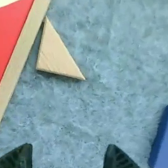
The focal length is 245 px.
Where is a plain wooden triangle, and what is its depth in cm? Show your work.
Position in the image: (55, 57)
Endpoints: (36, 66), (66, 48)
Apparent span = √((66 - 36)² + (66 - 48)²) = 35 px
Real span ≈ 2.3 cm
Distance from the camera = focal length × real span / apparent span = 245 × 2.3 / 35 = 16.1 cm
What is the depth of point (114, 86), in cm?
17.4
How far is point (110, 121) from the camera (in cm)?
17.7
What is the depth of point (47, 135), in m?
0.176
